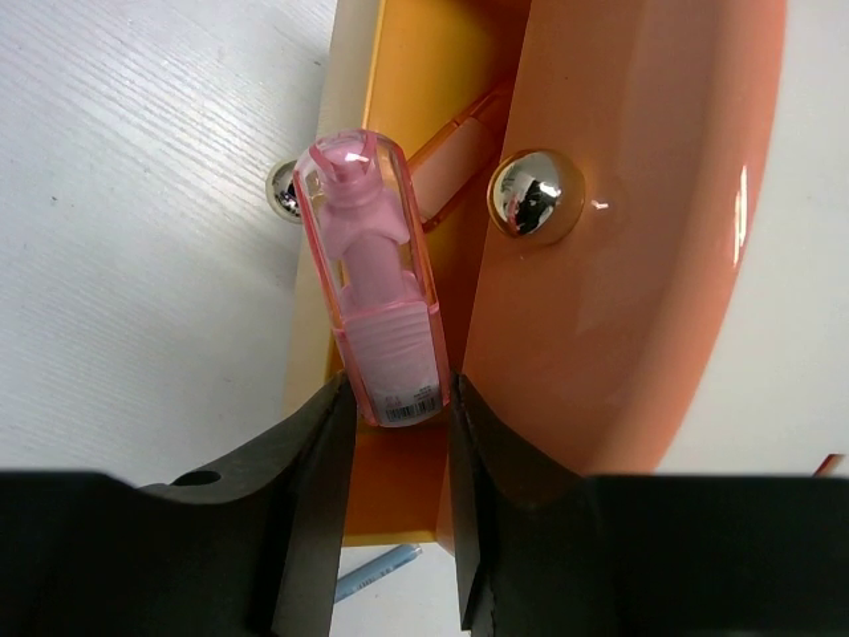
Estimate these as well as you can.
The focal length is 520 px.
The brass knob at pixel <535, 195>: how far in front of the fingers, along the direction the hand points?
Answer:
about 17 millimetres
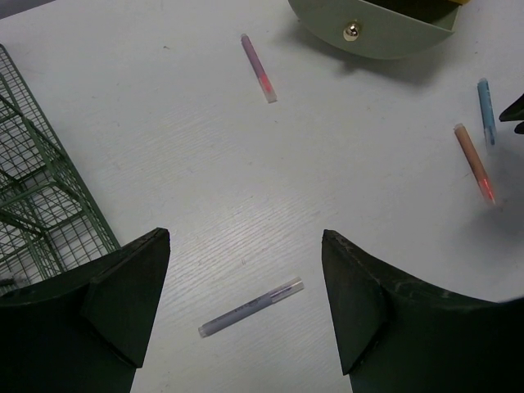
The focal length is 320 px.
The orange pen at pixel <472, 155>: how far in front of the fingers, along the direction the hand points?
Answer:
about 220 millimetres
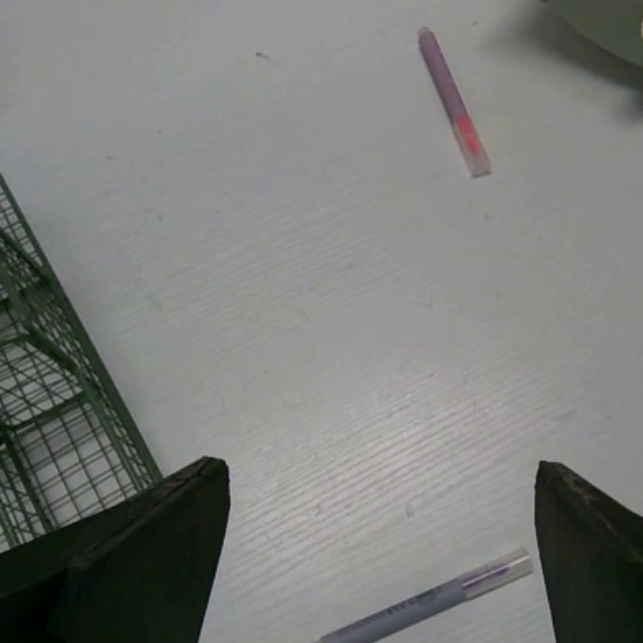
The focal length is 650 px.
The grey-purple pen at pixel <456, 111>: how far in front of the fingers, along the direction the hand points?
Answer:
about 336 millimetres
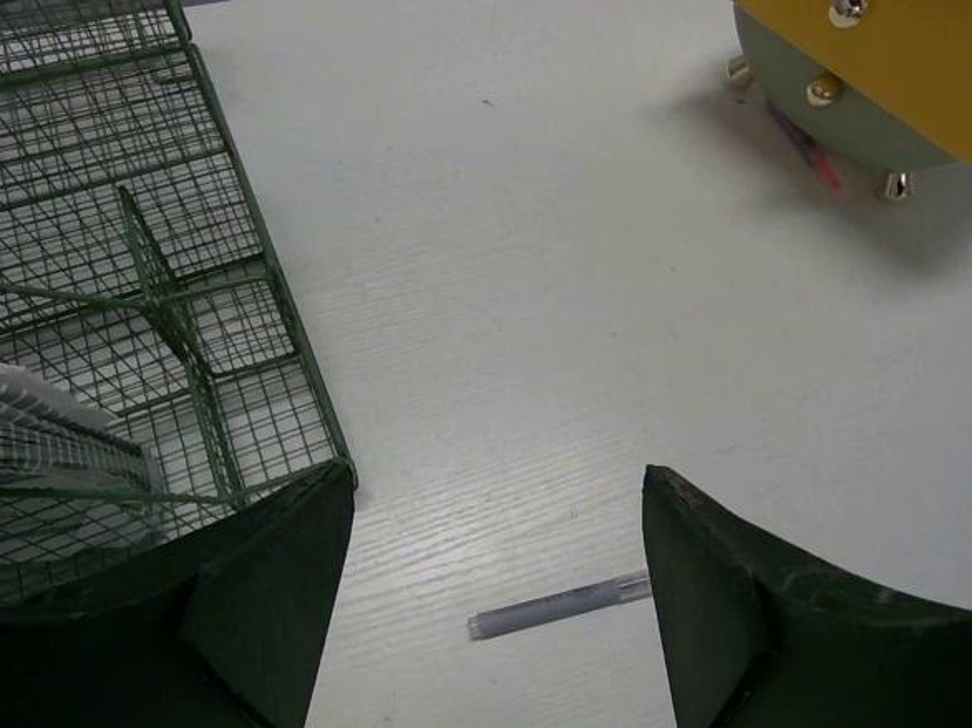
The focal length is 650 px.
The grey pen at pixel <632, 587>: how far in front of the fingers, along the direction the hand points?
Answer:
about 65 millimetres
